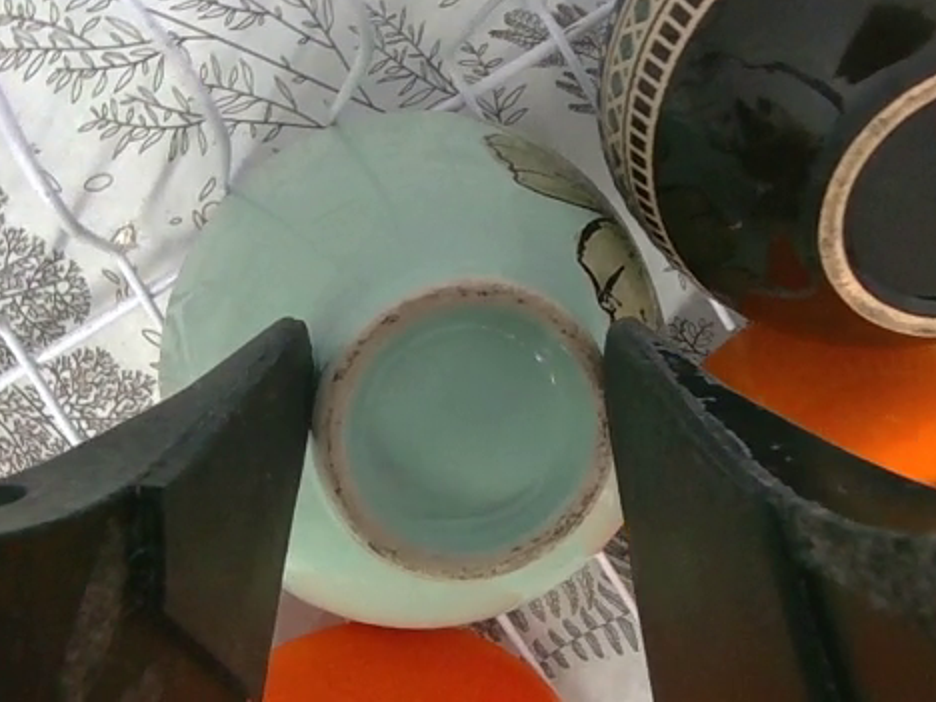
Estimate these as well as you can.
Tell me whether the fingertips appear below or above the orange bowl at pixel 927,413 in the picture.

above

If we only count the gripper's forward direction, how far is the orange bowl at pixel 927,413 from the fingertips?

about 0.007 m

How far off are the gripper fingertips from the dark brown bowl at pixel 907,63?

about 0.086 m

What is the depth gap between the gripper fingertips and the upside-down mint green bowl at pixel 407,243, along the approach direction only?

about 0.016 m

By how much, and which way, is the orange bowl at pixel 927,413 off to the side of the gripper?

right by 0.100 m

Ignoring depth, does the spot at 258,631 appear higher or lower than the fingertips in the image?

lower

